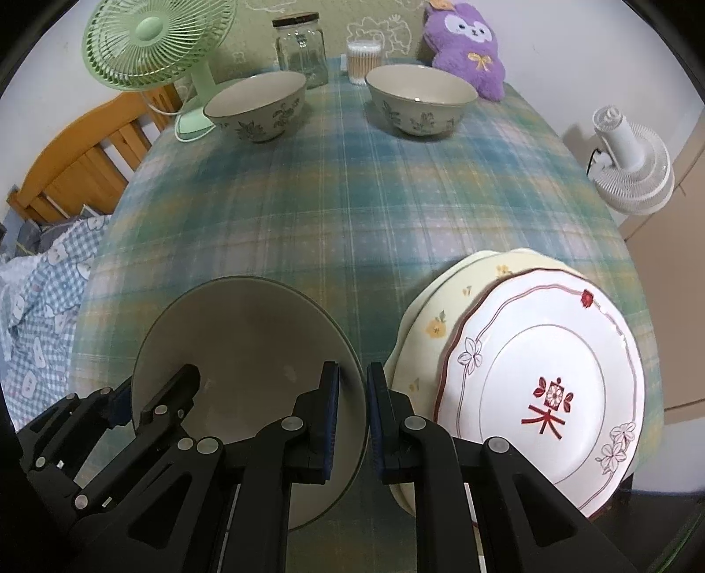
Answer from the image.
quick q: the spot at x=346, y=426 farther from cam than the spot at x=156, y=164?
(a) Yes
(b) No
b
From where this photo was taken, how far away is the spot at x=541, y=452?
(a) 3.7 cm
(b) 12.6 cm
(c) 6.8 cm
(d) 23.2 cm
b
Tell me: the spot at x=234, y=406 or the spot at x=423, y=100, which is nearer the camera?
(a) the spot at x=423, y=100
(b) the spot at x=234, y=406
b
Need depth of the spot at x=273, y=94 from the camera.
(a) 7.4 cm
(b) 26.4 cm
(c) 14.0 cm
b
